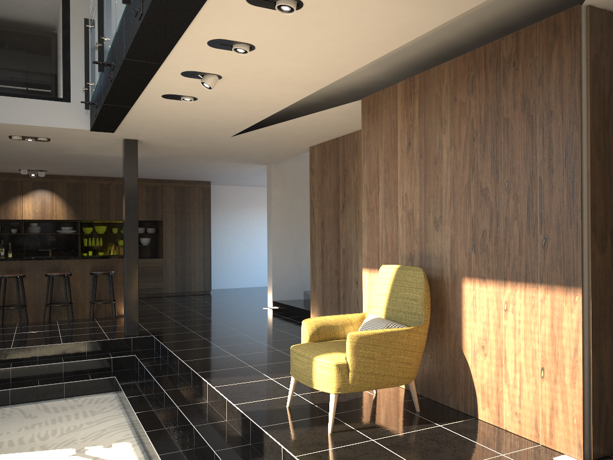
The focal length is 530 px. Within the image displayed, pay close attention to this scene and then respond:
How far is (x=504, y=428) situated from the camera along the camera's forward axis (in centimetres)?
364

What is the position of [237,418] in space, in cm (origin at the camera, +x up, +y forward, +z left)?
(-141, 414, 53)

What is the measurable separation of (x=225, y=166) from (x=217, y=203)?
3.78 metres

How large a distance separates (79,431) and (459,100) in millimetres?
4618

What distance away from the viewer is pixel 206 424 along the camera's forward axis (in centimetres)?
430

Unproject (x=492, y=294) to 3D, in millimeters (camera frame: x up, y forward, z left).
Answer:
(-401, 3729, -1310)

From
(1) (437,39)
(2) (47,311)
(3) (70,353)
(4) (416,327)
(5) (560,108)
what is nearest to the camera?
(5) (560,108)

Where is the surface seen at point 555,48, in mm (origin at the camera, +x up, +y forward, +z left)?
(1162, 3266, -1530)

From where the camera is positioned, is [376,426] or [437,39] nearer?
[376,426]

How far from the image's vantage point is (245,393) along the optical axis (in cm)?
453

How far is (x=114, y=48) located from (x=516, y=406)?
4.20 meters

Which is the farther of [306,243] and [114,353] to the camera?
[306,243]

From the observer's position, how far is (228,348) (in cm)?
636

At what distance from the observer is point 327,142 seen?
7516 mm

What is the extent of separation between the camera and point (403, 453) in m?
3.26

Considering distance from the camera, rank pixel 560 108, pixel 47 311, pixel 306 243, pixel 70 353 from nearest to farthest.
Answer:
1. pixel 560 108
2. pixel 70 353
3. pixel 47 311
4. pixel 306 243

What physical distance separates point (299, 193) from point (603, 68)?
711 cm

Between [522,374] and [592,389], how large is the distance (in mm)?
456

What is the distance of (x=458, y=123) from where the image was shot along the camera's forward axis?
13.2 feet

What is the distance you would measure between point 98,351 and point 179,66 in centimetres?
431

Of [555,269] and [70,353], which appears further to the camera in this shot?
[70,353]

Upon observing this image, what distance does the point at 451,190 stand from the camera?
4.10m

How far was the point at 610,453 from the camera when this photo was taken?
3.21 metres
